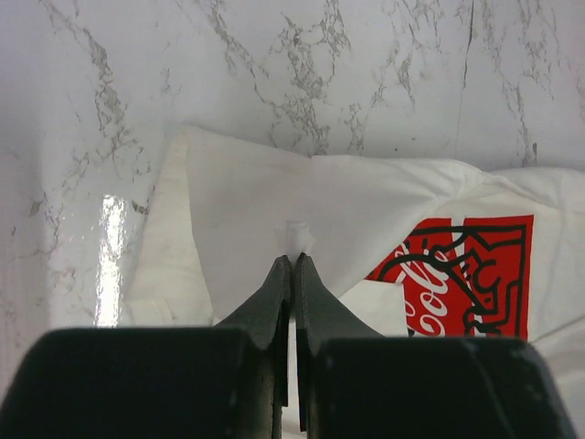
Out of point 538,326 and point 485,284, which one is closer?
point 485,284

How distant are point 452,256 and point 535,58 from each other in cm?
23.9

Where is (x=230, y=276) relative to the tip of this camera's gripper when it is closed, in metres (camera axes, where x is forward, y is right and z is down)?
(0.153, -0.055, 0.028)

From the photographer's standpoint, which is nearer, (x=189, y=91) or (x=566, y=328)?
(x=189, y=91)

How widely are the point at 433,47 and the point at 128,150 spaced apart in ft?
0.98

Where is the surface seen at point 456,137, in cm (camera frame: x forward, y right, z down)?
(36.8, 16.4, -8.6)

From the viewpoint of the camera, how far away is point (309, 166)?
0.31 m

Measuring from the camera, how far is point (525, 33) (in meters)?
0.38

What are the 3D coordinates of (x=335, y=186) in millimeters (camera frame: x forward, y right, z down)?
(314, 34, -30)

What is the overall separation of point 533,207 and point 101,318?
457 millimetres

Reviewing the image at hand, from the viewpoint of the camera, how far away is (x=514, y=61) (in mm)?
383

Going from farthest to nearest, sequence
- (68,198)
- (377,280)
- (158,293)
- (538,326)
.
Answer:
(538,326) > (377,280) > (158,293) > (68,198)

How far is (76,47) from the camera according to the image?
10.09 inches

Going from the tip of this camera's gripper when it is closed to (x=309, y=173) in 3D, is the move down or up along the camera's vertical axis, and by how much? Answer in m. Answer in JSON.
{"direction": "up", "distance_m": 0.060}

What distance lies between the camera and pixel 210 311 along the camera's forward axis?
0.998 feet

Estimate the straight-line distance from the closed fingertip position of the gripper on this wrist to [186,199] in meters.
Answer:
0.17

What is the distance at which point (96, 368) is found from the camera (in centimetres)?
3.2

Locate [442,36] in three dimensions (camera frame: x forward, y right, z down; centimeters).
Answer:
(35.2, 14.4, -18.3)

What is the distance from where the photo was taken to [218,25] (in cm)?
28.5

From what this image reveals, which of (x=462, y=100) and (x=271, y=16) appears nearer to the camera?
(x=271, y=16)

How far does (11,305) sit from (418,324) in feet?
1.17

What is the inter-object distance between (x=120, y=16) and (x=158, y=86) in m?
0.06

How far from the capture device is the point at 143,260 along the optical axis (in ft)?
0.93

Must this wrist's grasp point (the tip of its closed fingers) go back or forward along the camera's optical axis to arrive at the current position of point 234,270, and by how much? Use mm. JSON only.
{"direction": "forward", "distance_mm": 153}

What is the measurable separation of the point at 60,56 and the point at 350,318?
286 millimetres

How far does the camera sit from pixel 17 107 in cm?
24.9

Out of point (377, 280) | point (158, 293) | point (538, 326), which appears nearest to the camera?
point (158, 293)
